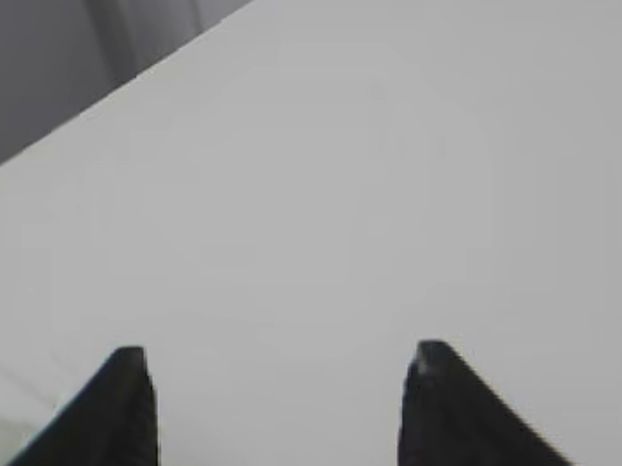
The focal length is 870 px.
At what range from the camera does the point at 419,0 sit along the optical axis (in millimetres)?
872

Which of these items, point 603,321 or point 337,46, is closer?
point 603,321

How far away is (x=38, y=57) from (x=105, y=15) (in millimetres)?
250

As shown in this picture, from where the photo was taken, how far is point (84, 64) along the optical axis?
132.7 centimetres

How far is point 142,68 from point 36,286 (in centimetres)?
95.4

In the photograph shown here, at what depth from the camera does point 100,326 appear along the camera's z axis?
56.7cm

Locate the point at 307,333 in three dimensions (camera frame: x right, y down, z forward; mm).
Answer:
(-2, 59, 509)

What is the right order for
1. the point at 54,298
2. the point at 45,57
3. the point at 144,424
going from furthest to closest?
1. the point at 45,57
2. the point at 54,298
3. the point at 144,424

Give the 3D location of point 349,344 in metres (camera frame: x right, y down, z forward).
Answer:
(0.022, 0.062, 0.493)

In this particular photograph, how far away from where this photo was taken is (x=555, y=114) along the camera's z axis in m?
0.632

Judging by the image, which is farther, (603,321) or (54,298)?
(54,298)

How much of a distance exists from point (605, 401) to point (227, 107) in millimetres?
467

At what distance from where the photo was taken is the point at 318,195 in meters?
0.626

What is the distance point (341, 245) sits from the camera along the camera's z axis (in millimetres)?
569

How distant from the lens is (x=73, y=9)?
1.286 meters

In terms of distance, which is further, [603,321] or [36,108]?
[36,108]

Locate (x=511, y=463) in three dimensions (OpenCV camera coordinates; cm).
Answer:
(2.0, 2.2, 8.8)

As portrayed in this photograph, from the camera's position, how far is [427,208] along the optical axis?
57.9 cm

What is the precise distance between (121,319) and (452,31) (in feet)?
1.365

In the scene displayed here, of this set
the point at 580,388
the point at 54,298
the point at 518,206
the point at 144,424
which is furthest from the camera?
the point at 54,298

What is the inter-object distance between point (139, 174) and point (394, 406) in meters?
0.359

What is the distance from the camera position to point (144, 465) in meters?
0.108

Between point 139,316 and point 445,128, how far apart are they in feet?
0.875
